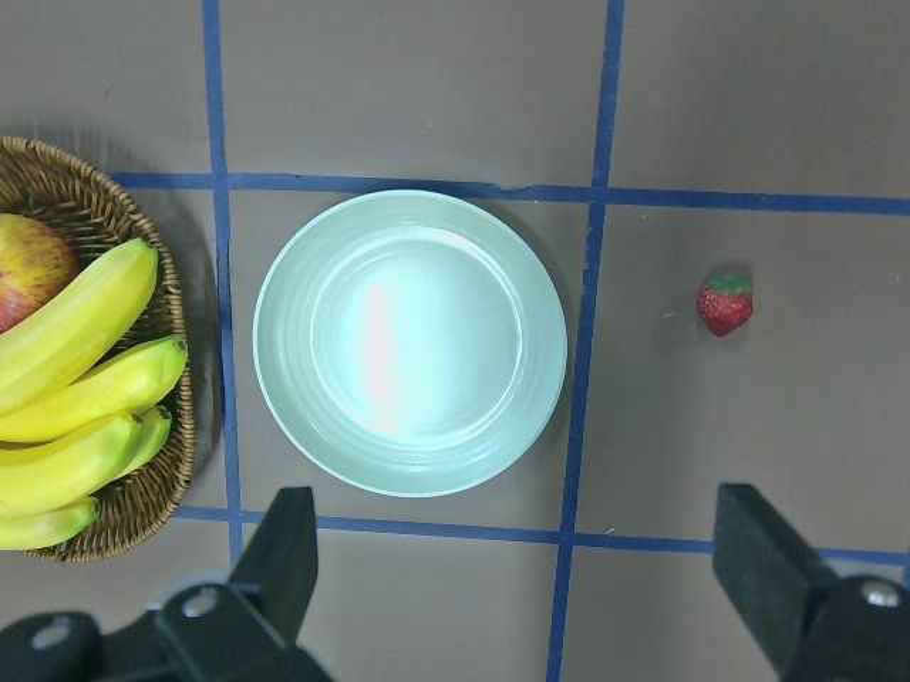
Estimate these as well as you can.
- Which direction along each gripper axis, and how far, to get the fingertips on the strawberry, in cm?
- 13.7 cm to the right / 1.3 cm up / 24.6 cm forward.
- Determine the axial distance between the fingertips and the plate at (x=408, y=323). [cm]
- Approx. 27.3 cm.
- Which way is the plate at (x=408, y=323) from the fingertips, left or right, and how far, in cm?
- 5.5 cm to the left.
